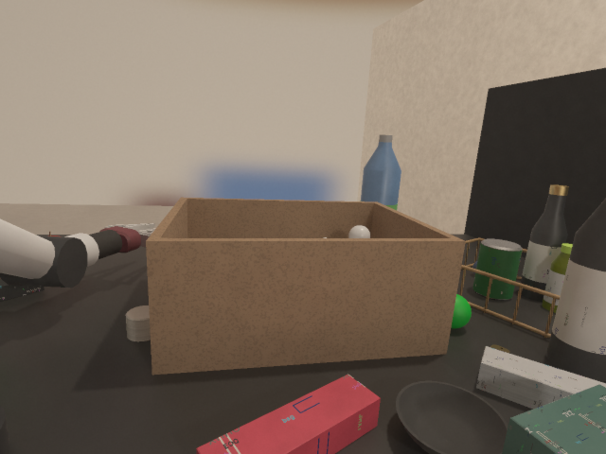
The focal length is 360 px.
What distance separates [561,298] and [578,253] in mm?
71

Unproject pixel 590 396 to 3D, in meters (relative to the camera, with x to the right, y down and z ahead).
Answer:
(0.263, 0.156, 0.329)

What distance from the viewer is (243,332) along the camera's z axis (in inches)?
17.64

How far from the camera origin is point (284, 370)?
46.1 cm

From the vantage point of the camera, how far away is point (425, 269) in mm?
478

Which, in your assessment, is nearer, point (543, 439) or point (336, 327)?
point (543, 439)

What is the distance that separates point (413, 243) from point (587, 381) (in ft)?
0.813

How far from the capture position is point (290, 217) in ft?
2.368

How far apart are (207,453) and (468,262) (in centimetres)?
83.7

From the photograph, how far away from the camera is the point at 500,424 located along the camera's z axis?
1.173 ft

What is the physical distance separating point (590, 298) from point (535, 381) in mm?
144

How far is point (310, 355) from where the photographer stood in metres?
0.475

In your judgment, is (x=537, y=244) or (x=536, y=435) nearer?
(x=536, y=435)

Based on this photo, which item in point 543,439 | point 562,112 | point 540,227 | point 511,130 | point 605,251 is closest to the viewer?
point 543,439

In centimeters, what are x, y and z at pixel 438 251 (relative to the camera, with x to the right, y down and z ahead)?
(18.0, 3.2, 47.5)

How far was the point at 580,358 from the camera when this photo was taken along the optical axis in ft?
1.567

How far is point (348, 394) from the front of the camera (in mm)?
371
